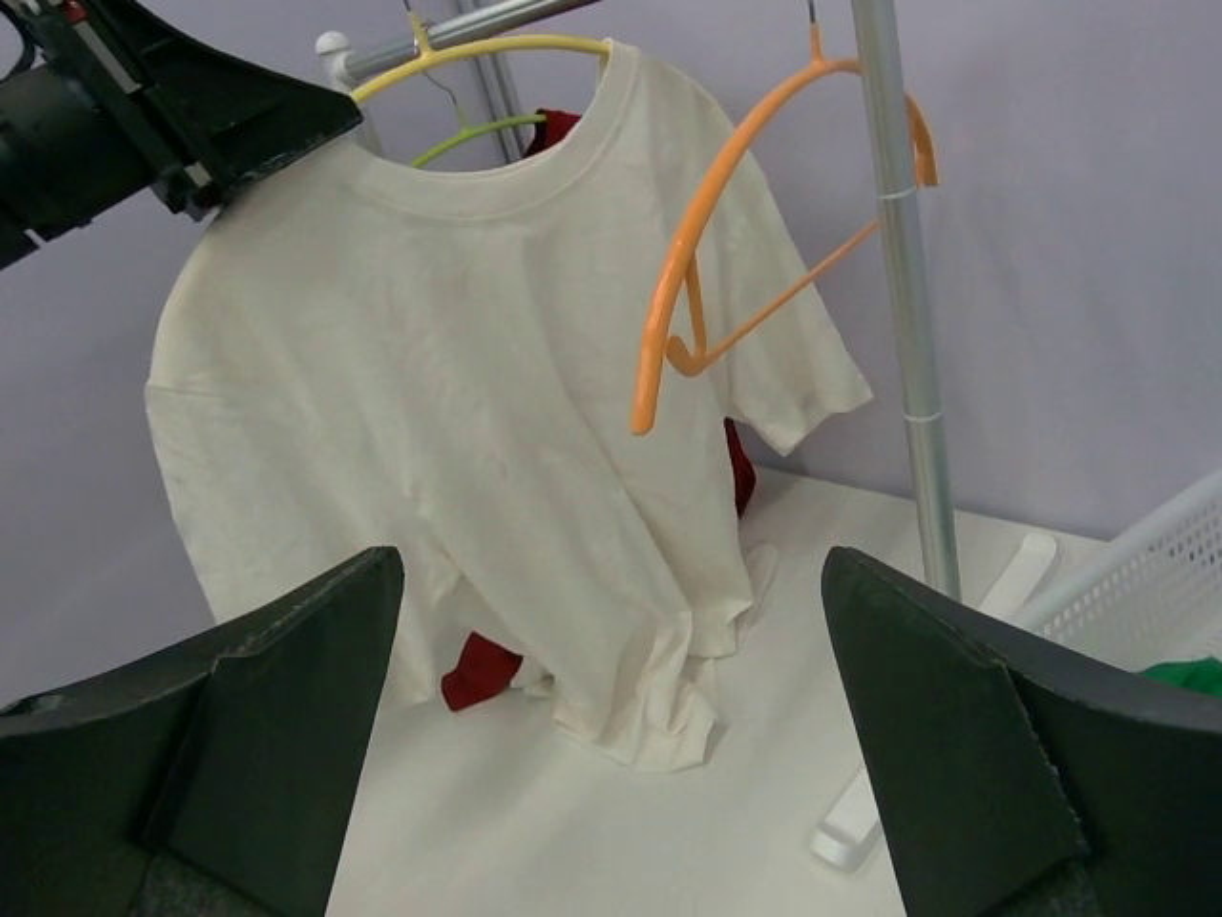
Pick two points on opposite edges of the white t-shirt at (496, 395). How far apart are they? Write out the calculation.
Physical size ≈ 36.9 cm
Edge pixels: (404, 596), (651, 60)
Size in pixels = √((651 − 404)² + (596 − 60)²) = 590 px
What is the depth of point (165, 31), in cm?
31.9
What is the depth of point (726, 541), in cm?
69.0
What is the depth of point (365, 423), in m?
0.421
